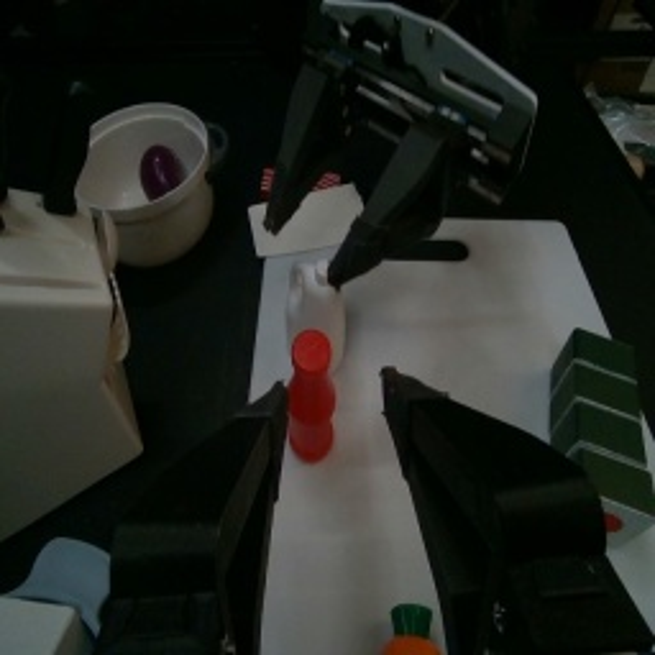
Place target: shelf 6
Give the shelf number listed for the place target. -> Shelf 6
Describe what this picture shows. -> Two black robot grippers reach over a white board holding a red bottle, a white jug-like container and a sushi-like toy with green tops, with a pale pot holding a purple object off to the left.
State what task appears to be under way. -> A robot seems to be picking up or arranging toy kitchen items on a white board.
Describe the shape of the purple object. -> It is a smooth, rounded oval.
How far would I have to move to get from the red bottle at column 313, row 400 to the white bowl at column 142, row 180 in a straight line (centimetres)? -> 27.0
